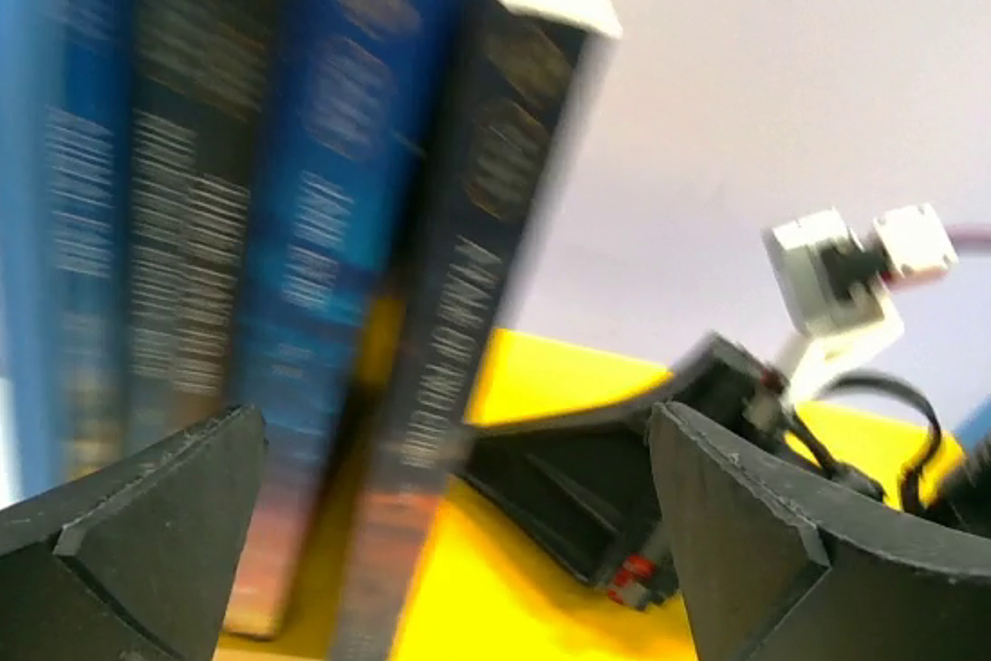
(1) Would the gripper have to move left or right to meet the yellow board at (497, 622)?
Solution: right
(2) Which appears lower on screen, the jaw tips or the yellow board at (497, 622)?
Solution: the yellow board at (497, 622)
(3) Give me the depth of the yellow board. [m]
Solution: ~0.257 m
